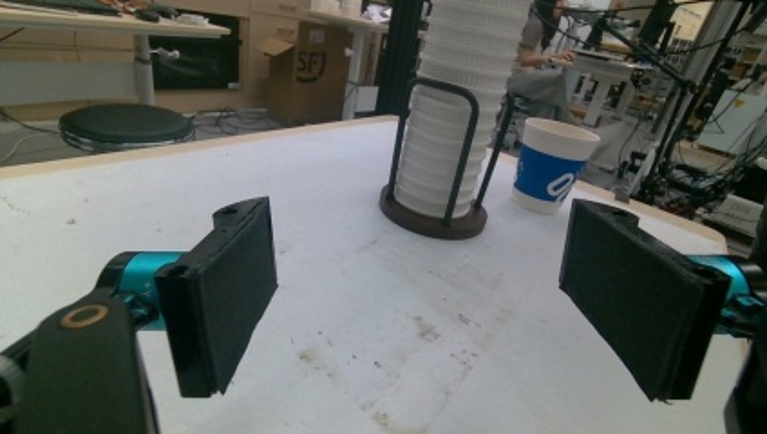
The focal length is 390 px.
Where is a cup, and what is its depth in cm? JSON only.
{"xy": [558, 143], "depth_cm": 40.6}
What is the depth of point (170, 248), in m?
0.271
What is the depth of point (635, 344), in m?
0.079
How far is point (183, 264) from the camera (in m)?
0.069
